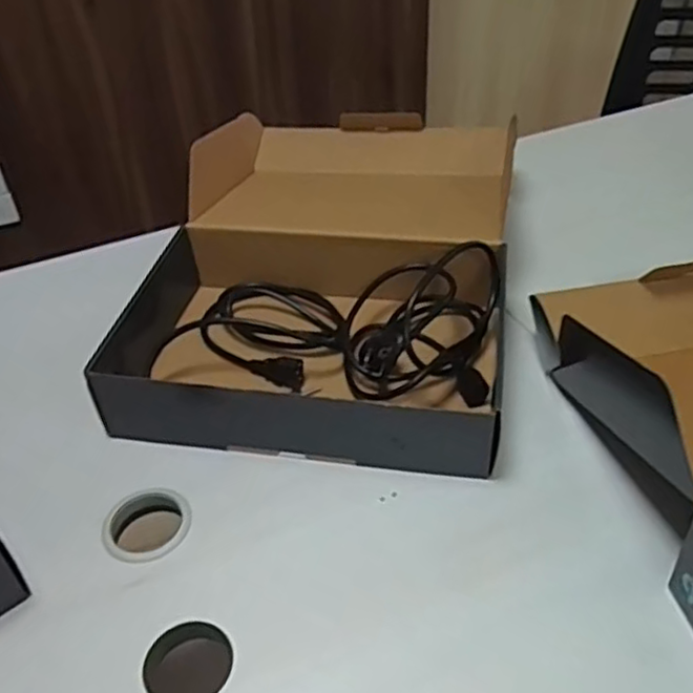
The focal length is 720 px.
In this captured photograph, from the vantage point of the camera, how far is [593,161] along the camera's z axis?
0.999m

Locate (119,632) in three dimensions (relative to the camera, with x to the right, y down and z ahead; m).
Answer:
(-0.157, 0.198, 0.497)

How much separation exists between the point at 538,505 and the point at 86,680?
0.345m

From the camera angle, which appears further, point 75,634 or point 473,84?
point 473,84

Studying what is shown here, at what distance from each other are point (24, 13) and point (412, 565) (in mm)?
1350

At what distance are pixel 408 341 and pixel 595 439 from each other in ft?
0.576

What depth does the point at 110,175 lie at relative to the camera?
1613 millimetres

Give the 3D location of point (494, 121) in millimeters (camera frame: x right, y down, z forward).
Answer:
(424, -647, 2064)

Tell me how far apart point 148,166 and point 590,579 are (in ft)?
4.456

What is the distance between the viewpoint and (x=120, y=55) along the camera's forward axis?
1431 millimetres

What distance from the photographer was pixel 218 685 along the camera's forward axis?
0.469 meters

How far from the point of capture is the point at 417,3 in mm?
1584

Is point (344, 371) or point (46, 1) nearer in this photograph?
point (344, 371)

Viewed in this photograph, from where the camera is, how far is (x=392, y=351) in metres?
0.655

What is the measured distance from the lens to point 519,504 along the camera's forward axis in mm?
560

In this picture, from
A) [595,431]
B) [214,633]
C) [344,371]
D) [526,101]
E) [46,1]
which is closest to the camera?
[214,633]

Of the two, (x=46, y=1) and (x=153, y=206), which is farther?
(x=153, y=206)

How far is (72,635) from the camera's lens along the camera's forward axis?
0.498 metres

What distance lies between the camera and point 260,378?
68.7 centimetres

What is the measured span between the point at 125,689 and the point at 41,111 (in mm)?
1393

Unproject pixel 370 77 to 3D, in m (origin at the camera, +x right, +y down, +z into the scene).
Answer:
(0.054, -0.617, 1.644)

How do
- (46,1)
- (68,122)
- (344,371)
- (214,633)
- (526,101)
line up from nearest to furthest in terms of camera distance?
1. (214,633)
2. (344,371)
3. (46,1)
4. (68,122)
5. (526,101)

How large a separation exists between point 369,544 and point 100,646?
0.199 metres
